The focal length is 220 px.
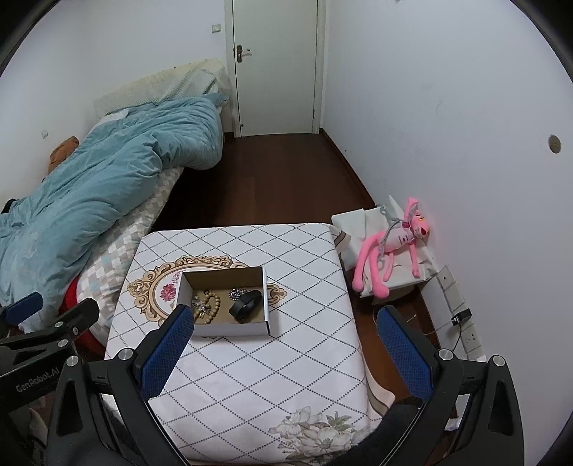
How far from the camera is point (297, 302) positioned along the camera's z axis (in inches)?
18.16

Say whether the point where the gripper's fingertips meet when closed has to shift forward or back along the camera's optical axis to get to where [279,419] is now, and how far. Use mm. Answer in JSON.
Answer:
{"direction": "forward", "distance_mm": 170}

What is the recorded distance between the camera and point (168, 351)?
7.6 cm

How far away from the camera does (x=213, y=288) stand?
1.553 ft

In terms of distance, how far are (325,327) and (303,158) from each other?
1655 mm

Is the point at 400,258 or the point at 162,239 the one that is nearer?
the point at 162,239

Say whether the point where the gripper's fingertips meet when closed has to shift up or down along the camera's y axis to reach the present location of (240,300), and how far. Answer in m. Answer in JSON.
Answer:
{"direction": "down", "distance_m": 0.071}

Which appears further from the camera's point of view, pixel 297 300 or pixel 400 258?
pixel 400 258

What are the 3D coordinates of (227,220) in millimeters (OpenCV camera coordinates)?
(-338, -135, 1275)

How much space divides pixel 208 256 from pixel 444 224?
2.649 feet

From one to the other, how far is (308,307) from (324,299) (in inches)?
1.63

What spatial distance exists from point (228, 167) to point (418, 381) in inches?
72.58

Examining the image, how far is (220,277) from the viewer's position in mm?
448

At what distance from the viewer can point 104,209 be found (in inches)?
19.24

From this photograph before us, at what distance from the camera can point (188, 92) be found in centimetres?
157.0

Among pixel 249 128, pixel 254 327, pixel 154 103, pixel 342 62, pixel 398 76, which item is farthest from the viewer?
pixel 249 128

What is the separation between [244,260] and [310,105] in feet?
6.83

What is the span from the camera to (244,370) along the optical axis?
1.187ft

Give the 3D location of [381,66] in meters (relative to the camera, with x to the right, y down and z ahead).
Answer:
(0.517, -0.947, 0.810)

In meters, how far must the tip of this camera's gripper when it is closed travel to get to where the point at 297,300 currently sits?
0.35

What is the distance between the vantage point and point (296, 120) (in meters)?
2.09

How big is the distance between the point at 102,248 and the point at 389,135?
1.31m

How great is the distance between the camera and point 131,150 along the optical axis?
0.61 meters

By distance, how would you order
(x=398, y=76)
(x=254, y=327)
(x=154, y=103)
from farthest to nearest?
1. (x=154, y=103)
2. (x=398, y=76)
3. (x=254, y=327)

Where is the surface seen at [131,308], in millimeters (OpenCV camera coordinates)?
(-376, 157, 431)

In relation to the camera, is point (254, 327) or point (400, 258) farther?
point (400, 258)

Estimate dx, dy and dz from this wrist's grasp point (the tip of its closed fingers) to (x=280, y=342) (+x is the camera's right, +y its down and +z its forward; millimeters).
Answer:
(-9, 155, 273)
